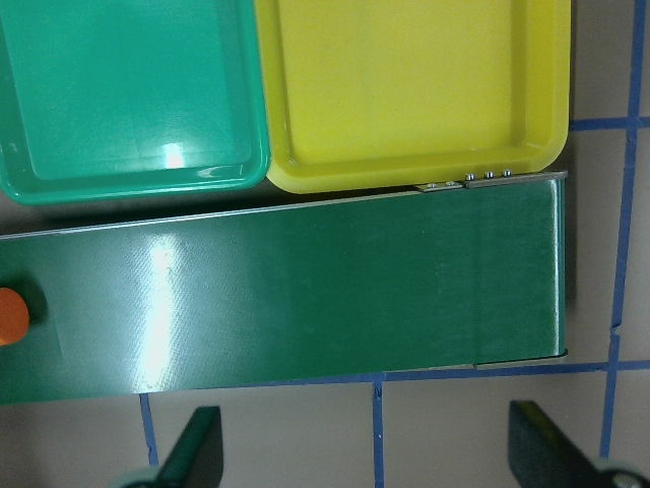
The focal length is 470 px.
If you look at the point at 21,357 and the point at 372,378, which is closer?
the point at 21,357

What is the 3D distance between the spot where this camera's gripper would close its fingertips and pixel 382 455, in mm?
383

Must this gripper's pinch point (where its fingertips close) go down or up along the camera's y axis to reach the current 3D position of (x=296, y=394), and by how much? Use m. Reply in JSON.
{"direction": "down", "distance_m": 0.099}

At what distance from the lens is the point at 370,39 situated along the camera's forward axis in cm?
41.1

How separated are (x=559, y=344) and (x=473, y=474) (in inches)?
7.81

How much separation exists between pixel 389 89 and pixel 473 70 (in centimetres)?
7.6

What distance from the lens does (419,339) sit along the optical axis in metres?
0.40

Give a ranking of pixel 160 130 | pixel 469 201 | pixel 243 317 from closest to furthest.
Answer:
pixel 469 201 → pixel 243 317 → pixel 160 130

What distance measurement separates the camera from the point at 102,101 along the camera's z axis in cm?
42.3

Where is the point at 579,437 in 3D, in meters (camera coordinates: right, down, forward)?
(0.262, 0.208, 0.493)

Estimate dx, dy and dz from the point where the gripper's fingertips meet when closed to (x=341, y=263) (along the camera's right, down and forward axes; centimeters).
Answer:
(-0.2, -4.1, 22.8)

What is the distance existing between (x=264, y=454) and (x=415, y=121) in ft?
1.24

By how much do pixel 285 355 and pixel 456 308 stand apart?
0.495 ft

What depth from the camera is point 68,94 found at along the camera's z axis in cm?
42.2

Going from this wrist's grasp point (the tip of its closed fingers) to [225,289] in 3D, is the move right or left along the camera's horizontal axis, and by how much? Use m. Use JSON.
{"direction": "left", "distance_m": 0.099}

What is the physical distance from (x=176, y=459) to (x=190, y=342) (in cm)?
30.5

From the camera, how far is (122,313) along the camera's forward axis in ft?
1.31

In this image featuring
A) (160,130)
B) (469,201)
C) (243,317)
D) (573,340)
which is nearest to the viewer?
(469,201)

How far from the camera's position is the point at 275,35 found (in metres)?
0.41

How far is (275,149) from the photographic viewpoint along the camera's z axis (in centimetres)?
41.1

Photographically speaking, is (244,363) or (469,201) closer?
(469,201)

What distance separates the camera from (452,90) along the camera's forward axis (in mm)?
419

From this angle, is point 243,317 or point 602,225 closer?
point 243,317

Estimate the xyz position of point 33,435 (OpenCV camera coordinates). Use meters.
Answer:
(-0.321, 0.210, 0.503)

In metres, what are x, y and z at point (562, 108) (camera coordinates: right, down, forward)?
(0.194, -0.111, 0.393)

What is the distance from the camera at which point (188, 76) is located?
0.42 m

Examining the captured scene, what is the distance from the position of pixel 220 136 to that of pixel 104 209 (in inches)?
5.34
